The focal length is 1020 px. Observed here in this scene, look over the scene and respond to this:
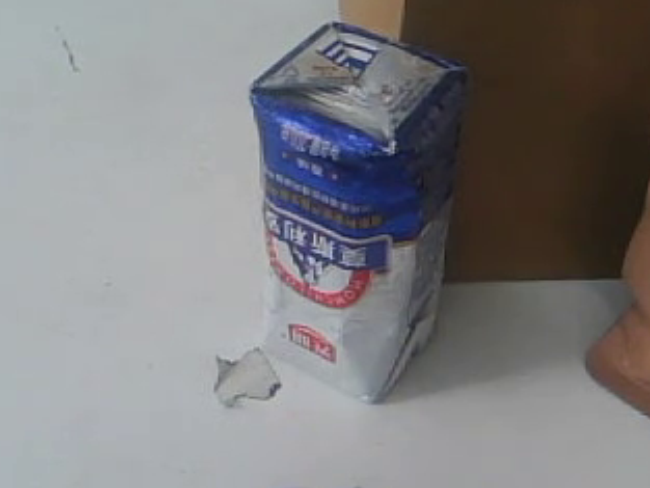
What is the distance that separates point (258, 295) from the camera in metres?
0.35

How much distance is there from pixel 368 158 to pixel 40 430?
132mm

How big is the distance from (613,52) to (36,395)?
0.20 meters

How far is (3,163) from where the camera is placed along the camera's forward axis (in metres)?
0.41

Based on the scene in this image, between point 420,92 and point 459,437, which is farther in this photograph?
point 459,437

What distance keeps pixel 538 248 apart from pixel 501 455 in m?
0.08

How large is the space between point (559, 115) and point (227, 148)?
153 millimetres

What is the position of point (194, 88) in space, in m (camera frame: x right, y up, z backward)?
(-0.058, 0.068, -0.453)

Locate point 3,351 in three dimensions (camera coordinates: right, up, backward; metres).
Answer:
(-0.103, -0.035, -0.325)

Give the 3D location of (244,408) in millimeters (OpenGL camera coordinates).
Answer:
(-25, -50, -311)

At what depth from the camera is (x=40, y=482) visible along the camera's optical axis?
28.6 centimetres

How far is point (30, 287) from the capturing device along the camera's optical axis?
349 millimetres

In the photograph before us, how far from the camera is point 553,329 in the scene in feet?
1.13

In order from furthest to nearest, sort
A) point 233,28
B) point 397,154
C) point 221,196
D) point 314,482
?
point 233,28 → point 221,196 → point 314,482 → point 397,154

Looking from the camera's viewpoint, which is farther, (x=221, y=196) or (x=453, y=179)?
(x=221, y=196)

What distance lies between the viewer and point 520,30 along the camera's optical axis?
0.29 m

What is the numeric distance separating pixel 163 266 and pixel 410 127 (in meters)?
0.14

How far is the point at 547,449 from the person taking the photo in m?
0.30

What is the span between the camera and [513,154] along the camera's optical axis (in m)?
0.32

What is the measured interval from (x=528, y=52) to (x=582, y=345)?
4.02 inches

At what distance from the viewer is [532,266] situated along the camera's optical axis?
359 millimetres

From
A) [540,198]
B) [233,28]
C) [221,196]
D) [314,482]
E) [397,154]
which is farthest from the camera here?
[233,28]

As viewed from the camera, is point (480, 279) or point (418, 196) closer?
point (418, 196)
